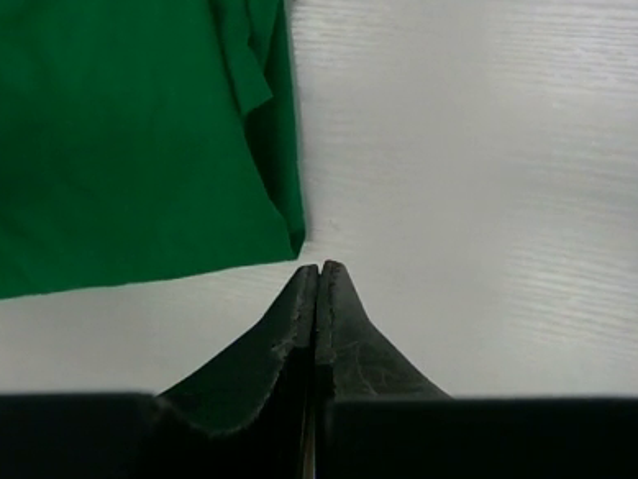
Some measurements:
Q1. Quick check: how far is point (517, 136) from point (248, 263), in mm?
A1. About 139 mm.

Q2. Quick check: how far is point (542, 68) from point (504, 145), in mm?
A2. About 38 mm.

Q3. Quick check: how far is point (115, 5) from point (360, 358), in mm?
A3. About 246 mm.

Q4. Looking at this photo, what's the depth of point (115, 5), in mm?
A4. The camera is 283 mm from point (115, 5).

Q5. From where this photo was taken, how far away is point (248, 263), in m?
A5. The depth is 0.317 m.

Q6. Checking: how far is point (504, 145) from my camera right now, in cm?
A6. Point (504, 145) sits about 28.9 cm away.

